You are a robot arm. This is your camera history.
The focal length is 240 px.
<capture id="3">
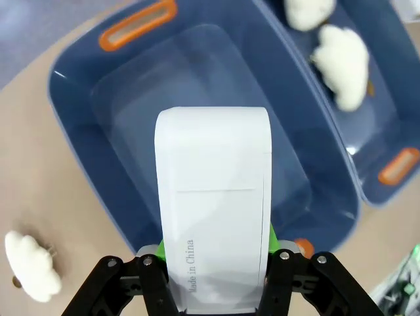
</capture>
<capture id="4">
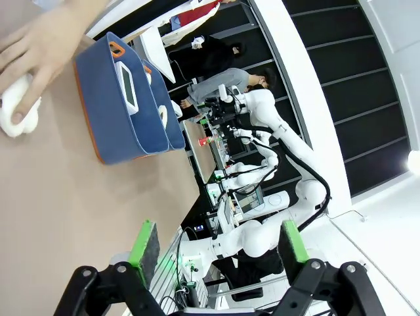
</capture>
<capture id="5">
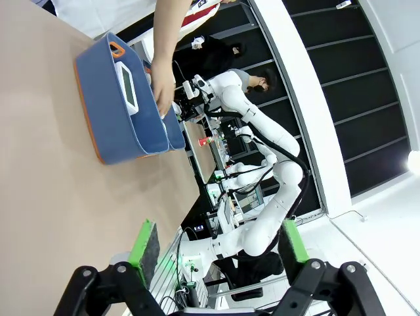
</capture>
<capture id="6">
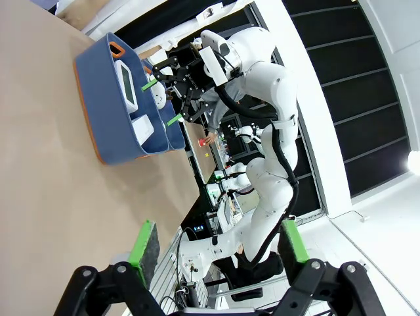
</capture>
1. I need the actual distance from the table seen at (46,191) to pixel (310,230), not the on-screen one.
173.2in
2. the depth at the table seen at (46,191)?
10.7in
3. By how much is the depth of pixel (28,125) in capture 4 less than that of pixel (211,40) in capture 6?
8.8in
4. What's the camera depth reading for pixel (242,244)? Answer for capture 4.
37.8in
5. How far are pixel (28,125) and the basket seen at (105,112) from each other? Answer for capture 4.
7.2in
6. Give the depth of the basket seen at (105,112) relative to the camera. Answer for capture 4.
16.3in
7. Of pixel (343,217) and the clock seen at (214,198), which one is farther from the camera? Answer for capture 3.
pixel (343,217)
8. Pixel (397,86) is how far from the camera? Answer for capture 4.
144.4in
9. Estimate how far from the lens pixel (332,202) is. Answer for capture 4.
161.8in
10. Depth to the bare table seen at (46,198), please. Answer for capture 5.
10.5in
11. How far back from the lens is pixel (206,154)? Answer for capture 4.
103.4in
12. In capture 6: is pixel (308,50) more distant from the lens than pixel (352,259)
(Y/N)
Y
